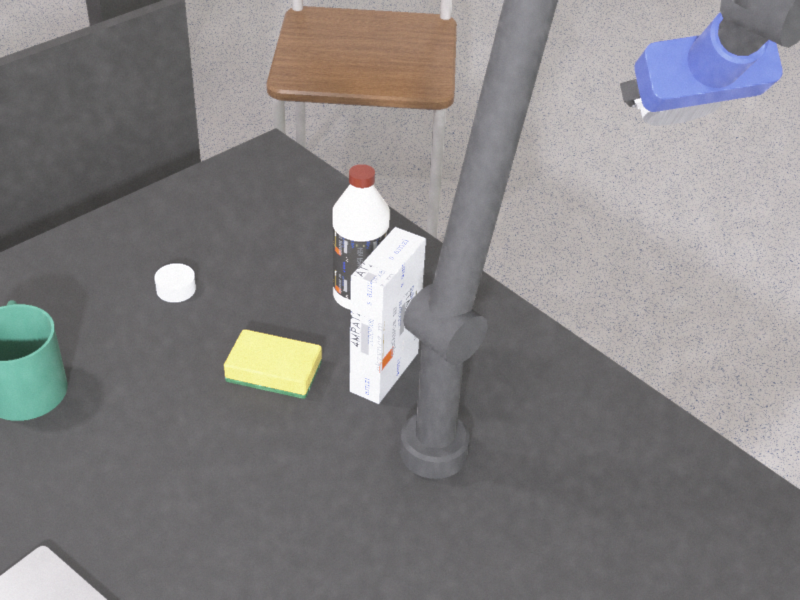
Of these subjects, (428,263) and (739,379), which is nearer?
(428,263)

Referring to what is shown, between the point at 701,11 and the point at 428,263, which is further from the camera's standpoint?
the point at 701,11

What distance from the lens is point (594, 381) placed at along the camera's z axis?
1.314m

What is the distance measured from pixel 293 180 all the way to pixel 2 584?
0.715 meters

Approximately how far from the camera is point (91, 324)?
1.354 meters

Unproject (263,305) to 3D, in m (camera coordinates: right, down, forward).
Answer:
(-0.169, 0.007, 1.390)

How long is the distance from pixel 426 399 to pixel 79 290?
1.673ft

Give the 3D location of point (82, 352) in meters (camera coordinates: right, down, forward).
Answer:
(-0.372, 0.062, 1.318)

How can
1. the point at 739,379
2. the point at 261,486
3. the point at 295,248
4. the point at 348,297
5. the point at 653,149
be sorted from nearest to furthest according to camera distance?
the point at 261,486, the point at 348,297, the point at 295,248, the point at 739,379, the point at 653,149

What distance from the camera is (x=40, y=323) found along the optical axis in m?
1.253

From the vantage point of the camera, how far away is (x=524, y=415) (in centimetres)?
127.1

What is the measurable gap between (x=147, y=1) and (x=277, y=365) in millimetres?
2378

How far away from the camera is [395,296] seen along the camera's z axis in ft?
3.934

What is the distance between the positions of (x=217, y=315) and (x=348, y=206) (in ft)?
0.719

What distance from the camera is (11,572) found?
1.079m

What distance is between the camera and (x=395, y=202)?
10.012ft

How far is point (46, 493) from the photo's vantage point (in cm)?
116.5
